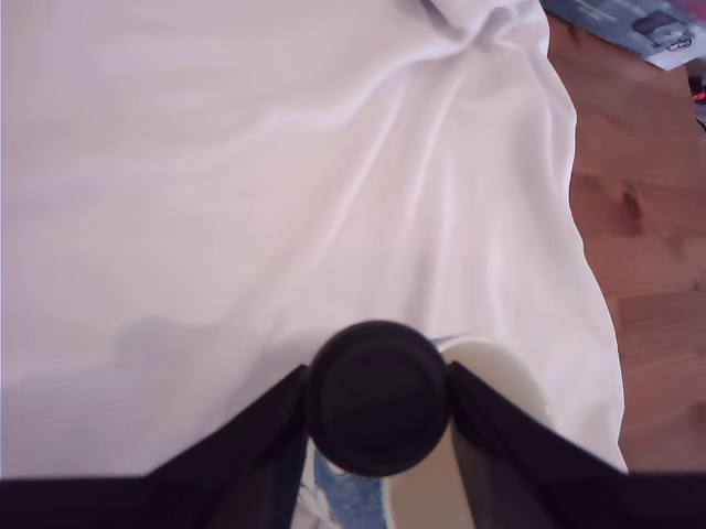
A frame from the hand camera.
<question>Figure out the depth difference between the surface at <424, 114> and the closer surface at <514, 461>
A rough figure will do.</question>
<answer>9 in</answer>
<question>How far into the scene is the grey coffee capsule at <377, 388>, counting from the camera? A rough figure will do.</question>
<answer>4 in</answer>
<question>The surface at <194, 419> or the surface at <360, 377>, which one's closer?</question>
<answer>the surface at <360, 377></answer>
